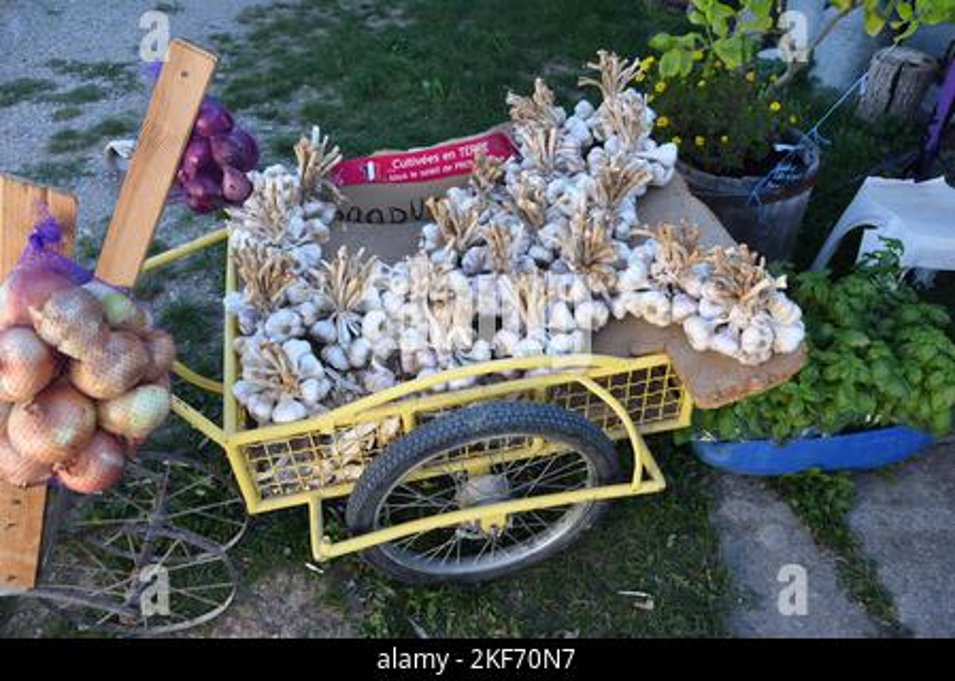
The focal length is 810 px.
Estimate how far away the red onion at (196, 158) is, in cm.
267.0
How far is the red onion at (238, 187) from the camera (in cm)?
269.1
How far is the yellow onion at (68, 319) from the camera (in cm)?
172.1
